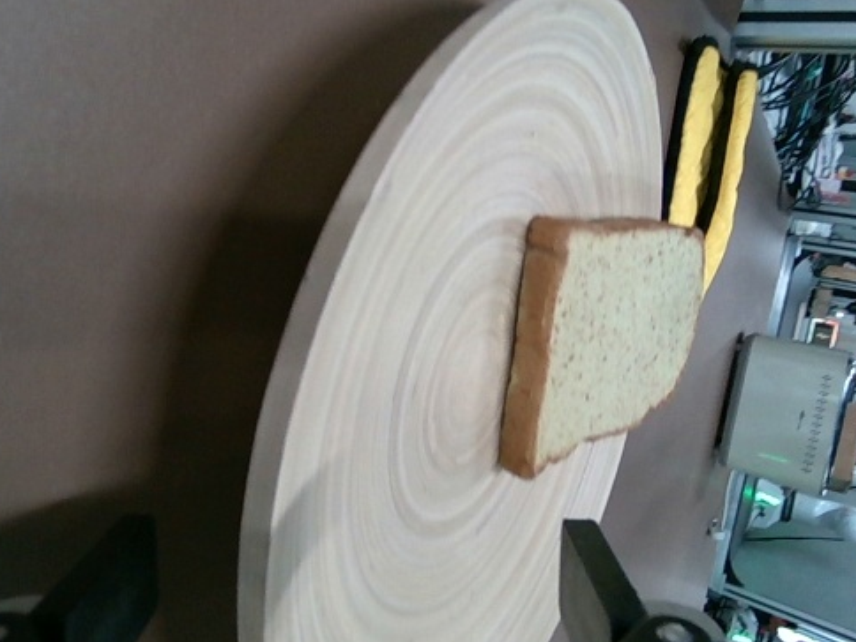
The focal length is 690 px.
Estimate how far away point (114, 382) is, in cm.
14.2
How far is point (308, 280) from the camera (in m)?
0.150
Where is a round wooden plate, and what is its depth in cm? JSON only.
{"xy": [400, 557], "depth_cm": 23.3}
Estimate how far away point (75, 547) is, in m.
0.142
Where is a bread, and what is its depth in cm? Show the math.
Pixel: (607, 308)
Opposite edges: (591, 437), (620, 220)
Size in the image = sqrt((620 - 591)**2 + (437 - 220)**2) = 219 px
Physical size ~ 10.7 cm
Depth = focal length * physical size / size in the image = 690 * 10.7 / 219 = 33.7 cm
